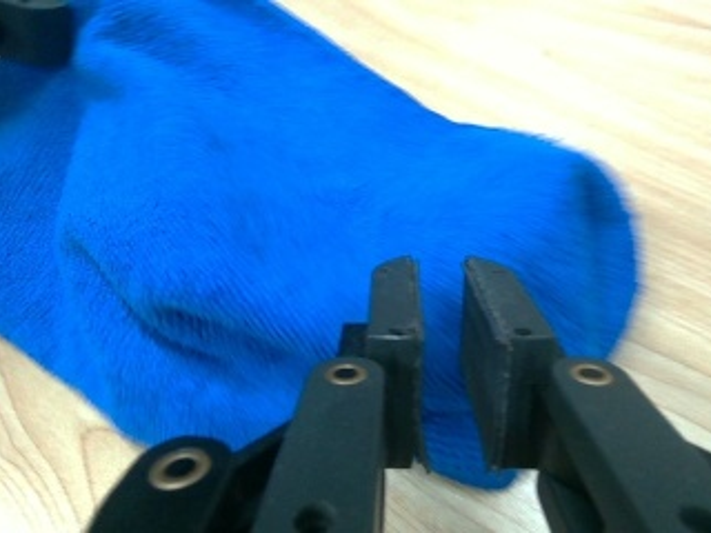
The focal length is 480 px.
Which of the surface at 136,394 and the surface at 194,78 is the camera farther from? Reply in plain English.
The surface at 194,78 is farther.
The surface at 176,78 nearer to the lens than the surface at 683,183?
no
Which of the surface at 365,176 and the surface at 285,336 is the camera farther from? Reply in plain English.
The surface at 365,176 is more distant.
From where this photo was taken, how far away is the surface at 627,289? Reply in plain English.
Roughly 13.6cm from the viewpoint.
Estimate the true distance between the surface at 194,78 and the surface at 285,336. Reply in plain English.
Roughly 12.3cm in a straight line.
